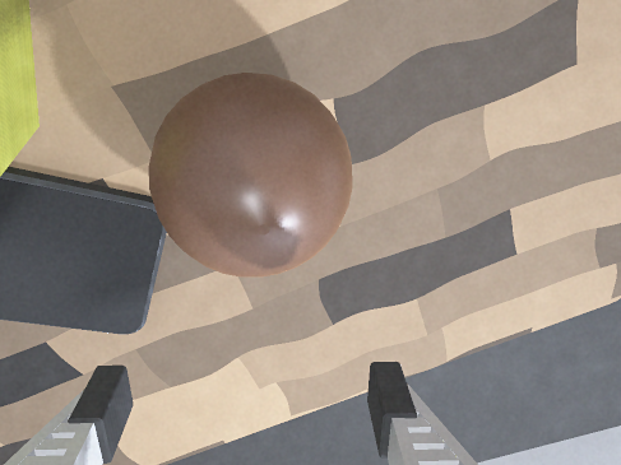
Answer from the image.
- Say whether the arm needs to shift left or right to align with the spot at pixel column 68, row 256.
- left
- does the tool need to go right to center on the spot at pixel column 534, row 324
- yes
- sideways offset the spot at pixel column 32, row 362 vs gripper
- left: 11.3 centimetres
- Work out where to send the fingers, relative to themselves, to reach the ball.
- right: 0.1 centimetres; up: 5.1 centimetres; forward: 2.3 centimetres
